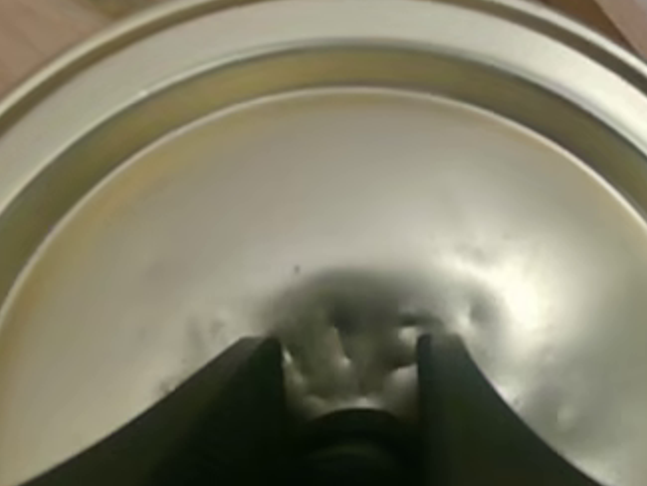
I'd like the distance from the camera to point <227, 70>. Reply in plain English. Its depth is about 13.6 centimetres.
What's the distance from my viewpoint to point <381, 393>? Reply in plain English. Looks like 14.0 centimetres.
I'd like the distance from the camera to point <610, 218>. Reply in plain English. 13.6 centimetres or so.
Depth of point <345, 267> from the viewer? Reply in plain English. That's 14.1 centimetres.
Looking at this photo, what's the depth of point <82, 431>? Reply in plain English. About 14.7 centimetres from the camera.
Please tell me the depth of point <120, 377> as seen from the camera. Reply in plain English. 14.6 centimetres from the camera.
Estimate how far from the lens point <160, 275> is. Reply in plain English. 14.5 centimetres.
